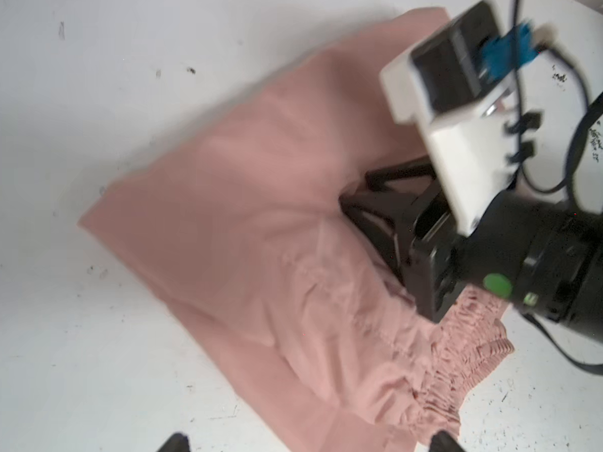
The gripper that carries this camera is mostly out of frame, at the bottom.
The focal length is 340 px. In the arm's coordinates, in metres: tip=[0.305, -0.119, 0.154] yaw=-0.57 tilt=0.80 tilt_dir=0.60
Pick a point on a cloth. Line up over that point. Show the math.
Cloth: pixel (270, 273)
Going straight down, the gripper lands at: (221, 393)
Gap right in the image: about 0.024 m
Gap up in the image: about 0.072 m
Image right, in the arm's axes = (cos(yaw), sin(yaw)) = (cos(-0.57), sin(-0.57)) = (0.842, -0.540)
Image up, in the arm's axes = (-sin(yaw), cos(yaw)) = (0.540, 0.842)
Move = gap right * image right + gap up * image up = 0.024 * (0.842, -0.540) + 0.072 * (0.540, 0.842) = (0.059, 0.048) m
Target = tip + move = (0.305, -0.119) + (0.059, 0.048) = (0.364, -0.071) m
Distance to move = sqrt(0.059^2 + 0.048^2) = 0.076 m
Lined up before the move (within 0.02 m)? 0.076 >= 0.02, so no
